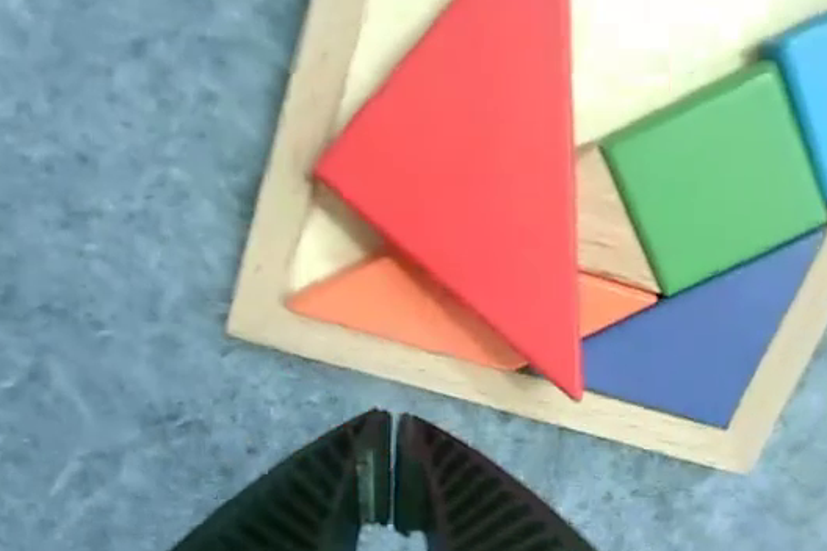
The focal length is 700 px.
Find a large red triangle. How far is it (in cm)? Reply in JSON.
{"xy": [473, 182], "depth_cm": 14.1}
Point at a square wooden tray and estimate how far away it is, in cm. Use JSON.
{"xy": [279, 316], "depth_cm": 15.2}
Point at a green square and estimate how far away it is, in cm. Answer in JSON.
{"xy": [716, 176], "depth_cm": 14.2}
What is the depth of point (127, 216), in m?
0.151
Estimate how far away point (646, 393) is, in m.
0.157
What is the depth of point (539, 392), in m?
0.158
